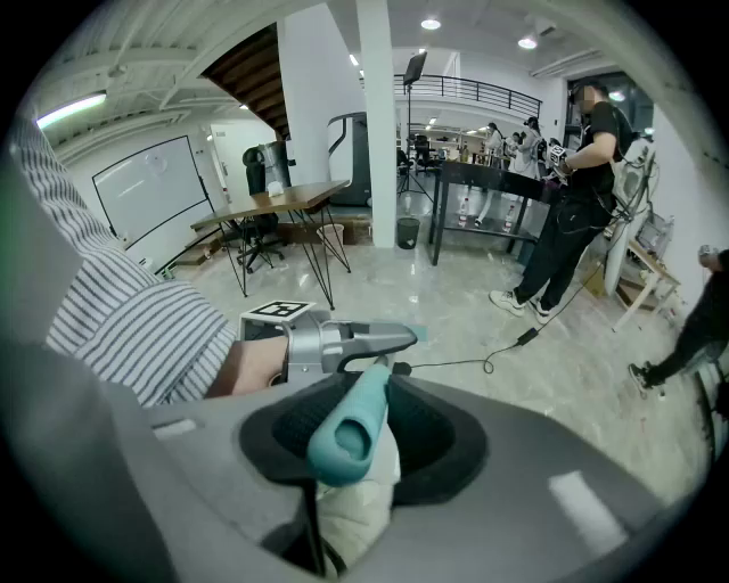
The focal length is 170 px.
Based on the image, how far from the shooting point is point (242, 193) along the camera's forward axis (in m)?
2.92

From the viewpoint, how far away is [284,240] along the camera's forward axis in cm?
199.9

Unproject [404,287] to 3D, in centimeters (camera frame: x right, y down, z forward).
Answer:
(30.3, -1.9, 130.8)

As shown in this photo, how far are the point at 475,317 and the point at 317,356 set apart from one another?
1.20m

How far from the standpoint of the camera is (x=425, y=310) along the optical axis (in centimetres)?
112.7

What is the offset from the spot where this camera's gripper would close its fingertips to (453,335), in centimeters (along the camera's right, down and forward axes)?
(54.3, 22.3, 85.6)

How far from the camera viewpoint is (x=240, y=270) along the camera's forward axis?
1701 mm

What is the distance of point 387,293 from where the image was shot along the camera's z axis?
1.27 m

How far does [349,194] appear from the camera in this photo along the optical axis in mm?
1902

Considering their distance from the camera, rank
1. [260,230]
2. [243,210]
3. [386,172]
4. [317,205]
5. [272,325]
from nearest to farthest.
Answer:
[272,325], [243,210], [386,172], [260,230], [317,205]

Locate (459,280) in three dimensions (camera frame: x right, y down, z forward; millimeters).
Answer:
(778, -77, 1323)

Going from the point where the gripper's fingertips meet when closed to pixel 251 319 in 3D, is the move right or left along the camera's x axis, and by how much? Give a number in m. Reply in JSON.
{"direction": "left", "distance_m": 0.116}

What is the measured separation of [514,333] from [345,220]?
5.754 feet

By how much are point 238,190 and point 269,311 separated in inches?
170.64

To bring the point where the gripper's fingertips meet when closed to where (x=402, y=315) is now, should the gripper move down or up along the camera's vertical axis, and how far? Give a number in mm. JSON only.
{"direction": "down", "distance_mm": 118}

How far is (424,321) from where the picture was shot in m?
1.06

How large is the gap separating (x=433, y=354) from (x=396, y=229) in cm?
129.4

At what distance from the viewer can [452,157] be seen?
1.01 metres

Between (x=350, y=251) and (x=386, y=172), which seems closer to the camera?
(x=386, y=172)

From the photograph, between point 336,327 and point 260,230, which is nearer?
point 336,327

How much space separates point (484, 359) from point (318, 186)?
1.42 m

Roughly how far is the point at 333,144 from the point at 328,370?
2251 mm

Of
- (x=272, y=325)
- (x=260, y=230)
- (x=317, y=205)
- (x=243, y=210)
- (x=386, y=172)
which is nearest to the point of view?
(x=272, y=325)

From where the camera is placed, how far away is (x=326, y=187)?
87.3 cm

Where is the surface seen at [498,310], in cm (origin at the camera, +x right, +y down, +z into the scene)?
(96.1, 14.7, 106.3)

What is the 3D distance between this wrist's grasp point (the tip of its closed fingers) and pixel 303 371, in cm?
5.1
